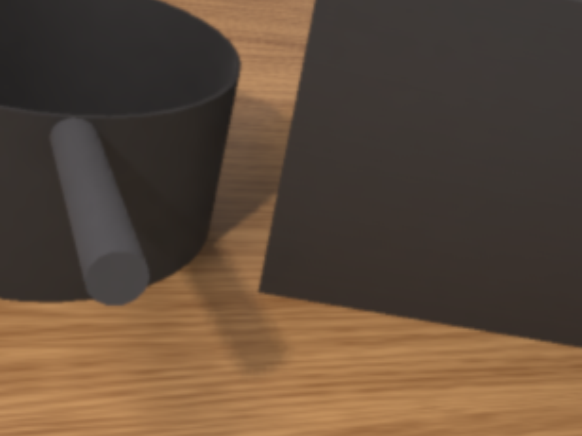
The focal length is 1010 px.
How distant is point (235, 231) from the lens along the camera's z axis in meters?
0.68

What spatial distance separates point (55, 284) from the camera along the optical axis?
0.58 metres

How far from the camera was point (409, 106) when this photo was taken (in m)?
0.56

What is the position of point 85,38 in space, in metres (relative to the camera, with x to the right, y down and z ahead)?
(-0.133, -0.120, 0.713)

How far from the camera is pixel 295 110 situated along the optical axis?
563 millimetres

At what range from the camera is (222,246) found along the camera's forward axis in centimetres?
66.4

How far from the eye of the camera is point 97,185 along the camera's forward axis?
0.44 meters

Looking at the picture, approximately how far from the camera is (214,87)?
0.67 metres

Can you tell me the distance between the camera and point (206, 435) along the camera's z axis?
51.8 centimetres

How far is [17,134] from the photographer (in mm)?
533
